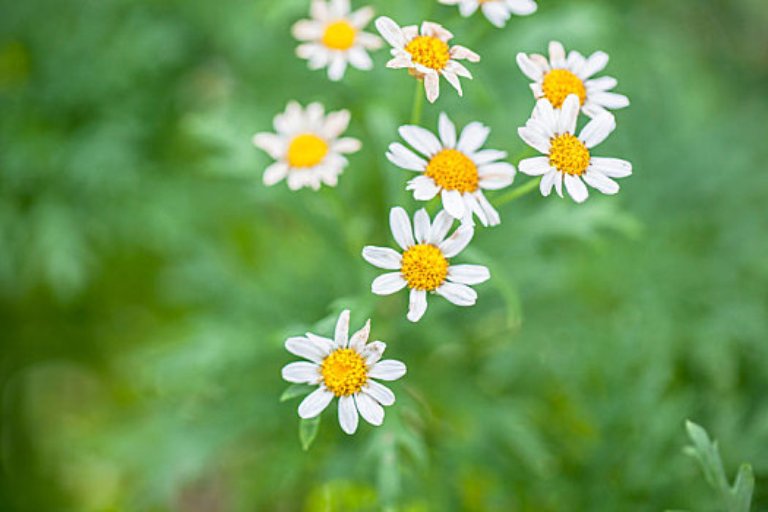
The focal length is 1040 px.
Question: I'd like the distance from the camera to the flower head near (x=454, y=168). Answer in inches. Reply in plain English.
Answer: In this image, the depth of the flower head near (x=454, y=168) is roughly 7.3 inches.

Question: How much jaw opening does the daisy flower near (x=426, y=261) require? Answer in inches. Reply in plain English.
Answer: The real width of the daisy flower near (x=426, y=261) is roughly 0.8 inches.

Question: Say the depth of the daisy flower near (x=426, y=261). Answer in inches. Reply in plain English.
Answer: From the viewpoint of this photo, the daisy flower near (x=426, y=261) is 7.0 inches away.

